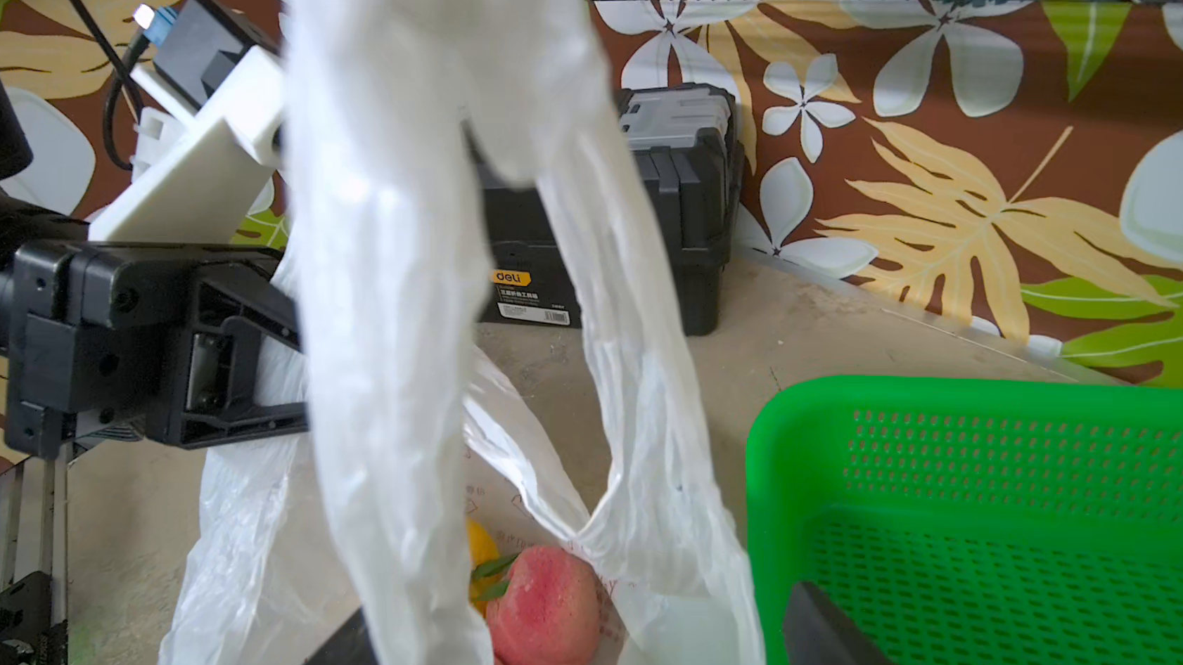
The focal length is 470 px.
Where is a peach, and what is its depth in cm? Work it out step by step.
Location: (539, 611)
Edges: (506, 592), (598, 643)
Apparent size = √((598 − 506)² + (643 − 592)²) = 105 px
Actual size ≈ 6.4 cm
Depth = focal length × actual size / apparent size = 470 × 6.4 / 105 = 28.6 cm
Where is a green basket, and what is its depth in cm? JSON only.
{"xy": [1017, 543], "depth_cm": 30.9}
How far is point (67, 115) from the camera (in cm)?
47.2
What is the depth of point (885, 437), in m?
0.310
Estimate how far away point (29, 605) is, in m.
0.405
